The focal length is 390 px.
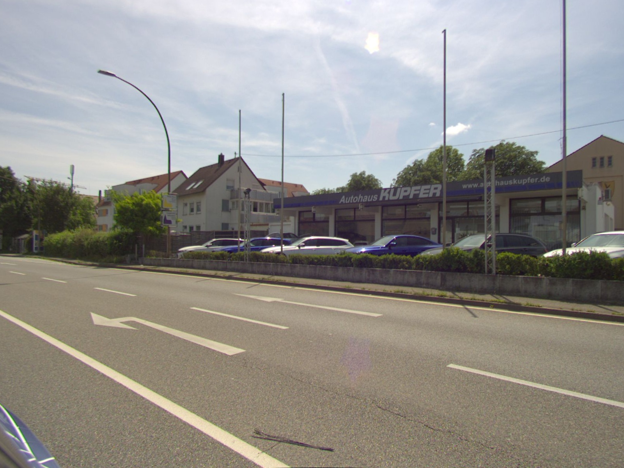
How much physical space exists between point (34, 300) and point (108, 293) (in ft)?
5.52

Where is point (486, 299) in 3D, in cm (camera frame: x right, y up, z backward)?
(372, -136, -817)

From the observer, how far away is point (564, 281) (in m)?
8.22

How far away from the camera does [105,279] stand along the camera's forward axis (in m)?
16.1

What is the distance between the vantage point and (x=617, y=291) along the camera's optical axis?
24.8 feet

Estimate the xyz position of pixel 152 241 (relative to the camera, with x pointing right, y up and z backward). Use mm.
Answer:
(-10515, -517, -26076)

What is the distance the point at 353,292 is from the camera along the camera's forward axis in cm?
1046

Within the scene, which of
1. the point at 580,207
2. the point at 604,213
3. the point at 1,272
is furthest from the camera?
the point at 1,272

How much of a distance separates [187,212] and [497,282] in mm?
45535

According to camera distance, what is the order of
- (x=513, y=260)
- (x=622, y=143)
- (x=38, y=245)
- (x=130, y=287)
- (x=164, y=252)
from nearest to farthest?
(x=513, y=260), (x=130, y=287), (x=164, y=252), (x=622, y=143), (x=38, y=245)

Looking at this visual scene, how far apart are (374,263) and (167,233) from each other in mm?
18137

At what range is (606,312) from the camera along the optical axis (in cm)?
663

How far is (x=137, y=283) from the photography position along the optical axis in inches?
550

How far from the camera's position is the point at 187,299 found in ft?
31.9

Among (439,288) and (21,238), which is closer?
(439,288)

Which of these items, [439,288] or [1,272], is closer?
[439,288]

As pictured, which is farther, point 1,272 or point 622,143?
point 622,143

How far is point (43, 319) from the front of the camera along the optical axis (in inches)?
301

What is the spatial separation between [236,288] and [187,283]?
2.53 metres

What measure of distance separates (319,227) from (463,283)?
943 inches

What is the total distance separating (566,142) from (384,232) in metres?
17.4

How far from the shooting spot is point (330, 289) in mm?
11159

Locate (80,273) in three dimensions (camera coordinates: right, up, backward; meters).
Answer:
(-11.78, -1.94, -20.24)
